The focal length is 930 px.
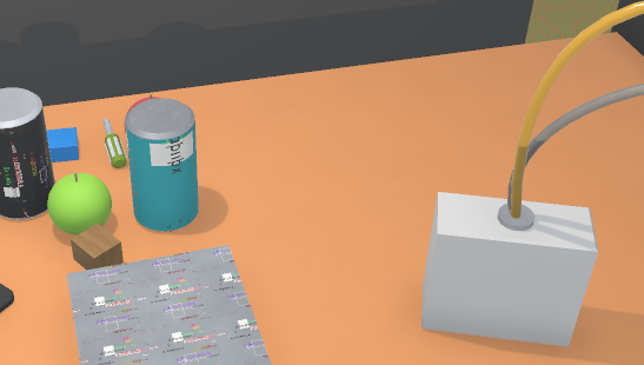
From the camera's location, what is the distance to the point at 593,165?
1047 millimetres

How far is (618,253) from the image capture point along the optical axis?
3.077 feet

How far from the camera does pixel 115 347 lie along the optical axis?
0.768 m

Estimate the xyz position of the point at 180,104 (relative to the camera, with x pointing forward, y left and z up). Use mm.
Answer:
(887, 136, 75)

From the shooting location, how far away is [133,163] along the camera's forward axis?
0.879 metres

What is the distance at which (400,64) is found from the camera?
1.191 metres

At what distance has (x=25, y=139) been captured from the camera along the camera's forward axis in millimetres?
868

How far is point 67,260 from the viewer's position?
887 mm

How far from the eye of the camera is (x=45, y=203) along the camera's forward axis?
0.928m

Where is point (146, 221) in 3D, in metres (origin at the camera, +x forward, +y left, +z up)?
(0.917, 0.174, -0.039)

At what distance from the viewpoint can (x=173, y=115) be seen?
2.859ft
